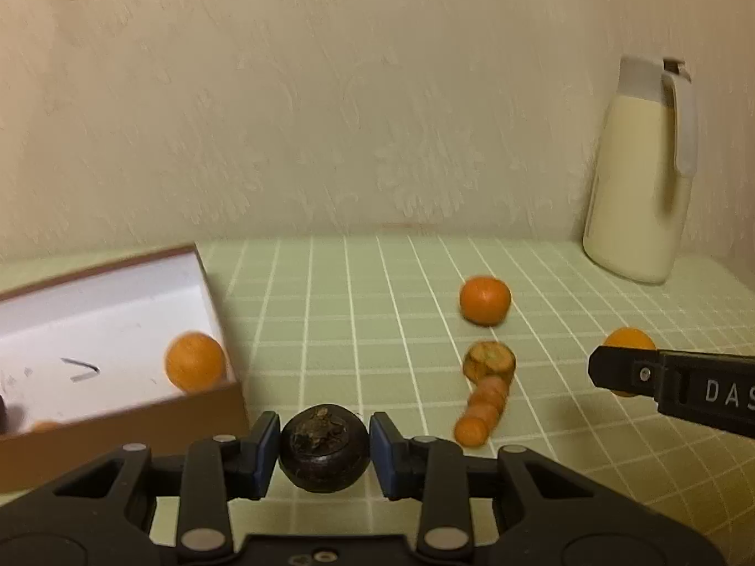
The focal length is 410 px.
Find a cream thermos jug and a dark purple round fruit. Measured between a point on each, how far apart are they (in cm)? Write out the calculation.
Cream thermos jug: pixel (645, 166), depth: about 32.6 cm
Dark purple round fruit: pixel (325, 441), depth: about 13.8 cm
Difference across the image: about 40.5 cm
Depth difference = 32.6 - 13.8 = 18.8 cm
Total distance = sqrt(difference across the image^2 + depth difference^2) = sqrt(40.5^2 + 18.8^2) = 44.7 cm
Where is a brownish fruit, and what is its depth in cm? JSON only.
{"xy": [485, 299], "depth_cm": 30.9}
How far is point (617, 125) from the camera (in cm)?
34.4
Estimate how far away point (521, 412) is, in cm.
24.4
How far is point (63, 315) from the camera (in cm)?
34.3
